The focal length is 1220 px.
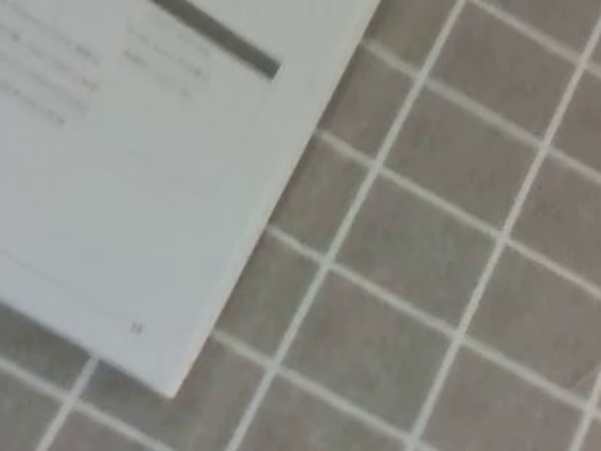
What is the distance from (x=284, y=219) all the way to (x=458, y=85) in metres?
0.082

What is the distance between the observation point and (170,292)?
0.362 metres

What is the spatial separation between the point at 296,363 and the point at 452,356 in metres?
0.052

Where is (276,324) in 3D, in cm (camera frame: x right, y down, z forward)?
(-0.7, 3.1, 37.7)

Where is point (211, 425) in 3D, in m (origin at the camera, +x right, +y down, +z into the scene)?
(-0.026, 0.059, 0.361)

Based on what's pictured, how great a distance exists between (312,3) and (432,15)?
47 mm

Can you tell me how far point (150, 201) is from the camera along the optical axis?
36.6 cm

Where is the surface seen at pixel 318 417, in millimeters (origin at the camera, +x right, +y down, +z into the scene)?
(6, 59, 371)

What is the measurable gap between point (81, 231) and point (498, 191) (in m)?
0.143

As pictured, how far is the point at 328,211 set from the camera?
0.394 m

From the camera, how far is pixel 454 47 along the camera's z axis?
0.426m

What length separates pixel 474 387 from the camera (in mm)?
389

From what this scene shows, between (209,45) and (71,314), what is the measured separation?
9.7cm

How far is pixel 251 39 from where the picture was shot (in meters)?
0.392

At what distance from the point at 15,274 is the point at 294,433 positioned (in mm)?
96

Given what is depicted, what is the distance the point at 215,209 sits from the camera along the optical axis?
0.375 meters

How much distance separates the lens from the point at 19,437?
1.132 feet

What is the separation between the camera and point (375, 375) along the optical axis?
0.381 metres
